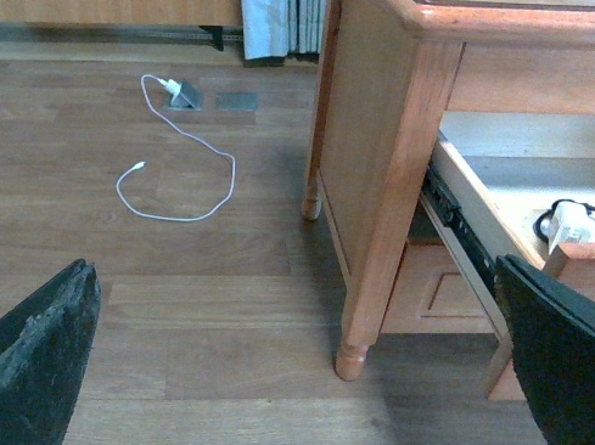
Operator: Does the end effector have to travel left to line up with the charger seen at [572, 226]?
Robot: No
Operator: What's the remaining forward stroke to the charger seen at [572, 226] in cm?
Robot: Around 25.0 cm
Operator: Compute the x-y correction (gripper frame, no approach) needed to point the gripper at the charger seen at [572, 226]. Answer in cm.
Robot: 26.5 cm right / 16.6 cm down
